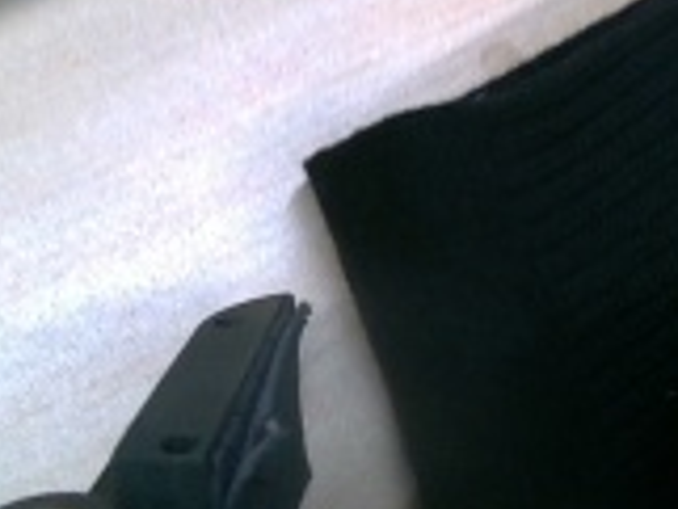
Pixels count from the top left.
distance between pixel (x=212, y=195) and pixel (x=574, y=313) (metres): 0.048
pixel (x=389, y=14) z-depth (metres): 0.129
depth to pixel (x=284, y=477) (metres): 0.085
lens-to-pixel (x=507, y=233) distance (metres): 0.095
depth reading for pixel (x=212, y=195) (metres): 0.117
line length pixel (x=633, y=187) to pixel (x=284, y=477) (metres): 0.048
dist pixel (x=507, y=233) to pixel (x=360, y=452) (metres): 0.033
